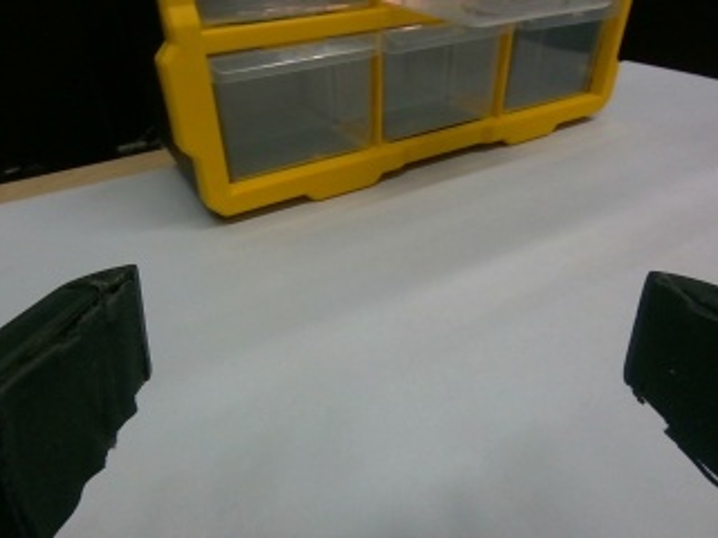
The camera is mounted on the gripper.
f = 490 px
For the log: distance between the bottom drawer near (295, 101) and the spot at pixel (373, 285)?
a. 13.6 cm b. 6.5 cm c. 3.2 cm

a. 13.6 cm

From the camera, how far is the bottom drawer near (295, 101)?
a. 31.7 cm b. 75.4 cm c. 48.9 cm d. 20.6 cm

a. 31.7 cm

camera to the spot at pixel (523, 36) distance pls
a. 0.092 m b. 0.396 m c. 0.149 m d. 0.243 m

b. 0.396 m

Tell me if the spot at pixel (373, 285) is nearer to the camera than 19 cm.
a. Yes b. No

b. No

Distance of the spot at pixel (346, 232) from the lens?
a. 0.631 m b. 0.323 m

b. 0.323 m

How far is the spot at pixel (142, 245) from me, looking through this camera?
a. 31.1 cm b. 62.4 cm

a. 31.1 cm

